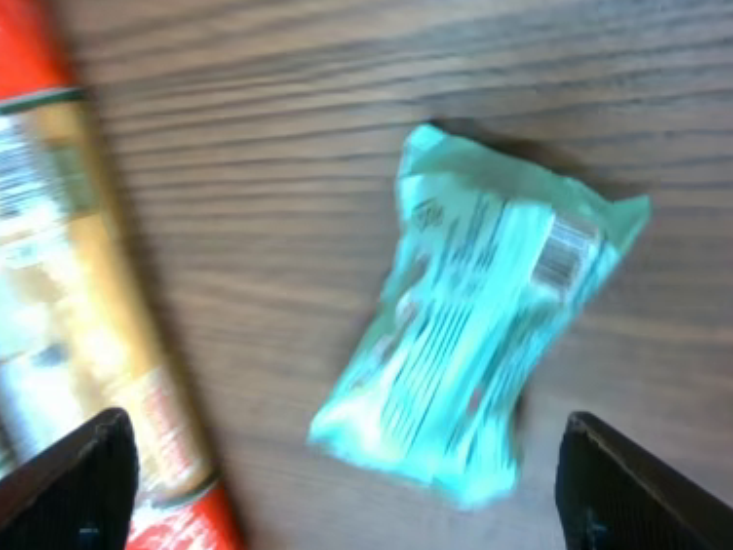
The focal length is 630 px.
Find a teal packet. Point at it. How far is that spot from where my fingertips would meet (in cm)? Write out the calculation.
Where the fingertips would meet: pixel (341, 446), depth ≈ 9.5 cm
Teal packet: pixel (515, 238), depth ≈ 20.1 cm
Ahead = object depth - fingertip depth = 20.1 - 9.5 = 10.6 cm
Right of the fingertips ≈ 5.5 cm
Down from the fingertips ≈ -2.7 cm
Distance = sqrt(ahead^2 + right^2 + down^2) = sqrt(10.6^2 + 5.5^2 + (-2.7)^2) = 12.2 cm
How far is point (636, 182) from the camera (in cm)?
21.6
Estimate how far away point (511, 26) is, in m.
0.22
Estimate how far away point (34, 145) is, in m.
0.25
